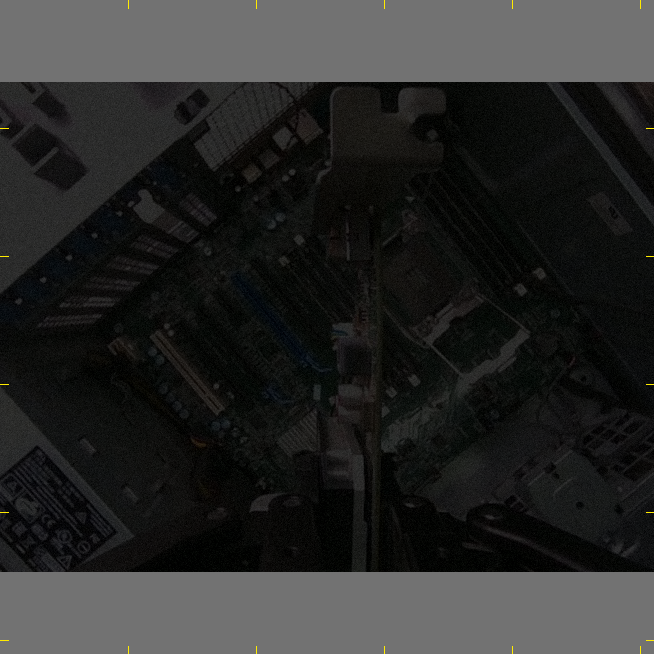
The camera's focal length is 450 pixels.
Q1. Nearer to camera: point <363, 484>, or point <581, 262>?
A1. point <363, 484>

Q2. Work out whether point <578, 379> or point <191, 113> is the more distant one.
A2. point <578, 379>

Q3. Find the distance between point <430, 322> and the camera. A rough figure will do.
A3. 385 millimeters

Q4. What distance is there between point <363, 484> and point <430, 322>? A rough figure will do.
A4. 279 millimeters

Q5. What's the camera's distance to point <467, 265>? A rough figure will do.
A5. 386 millimeters

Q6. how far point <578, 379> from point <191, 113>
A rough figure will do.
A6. 381 millimeters

